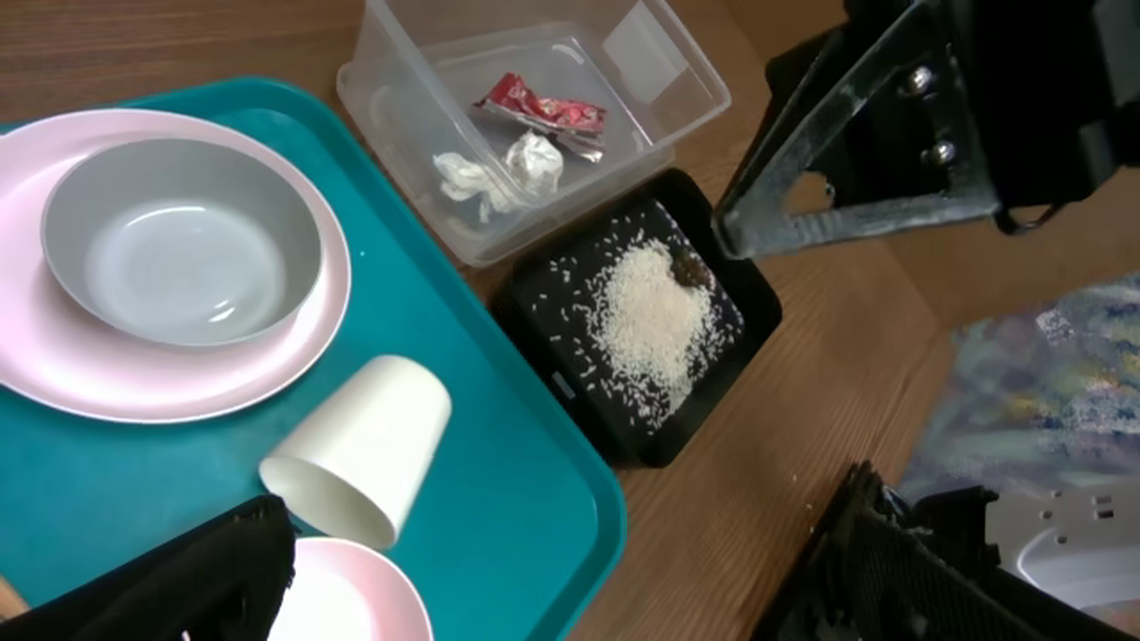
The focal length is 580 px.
The cup length? A rough figure will do. Reply in plain English.

0.10 meters or so.

I need the width of the cup. A rough figure will do. Reply in plain English.

That'd be about 0.07 meters.

Depth estimate for the cup, please. A rough figure will do. Reply in plain English.

About 0.28 meters.

distance camera the red wrapper
A rough figure will do. Reply in plain English.

0.50 meters.

Determine the distance from the cup at (366, 444) to the red wrapper at (540, 107). A rough figure will do. Reply in plain English.

The distance is about 0.34 meters.

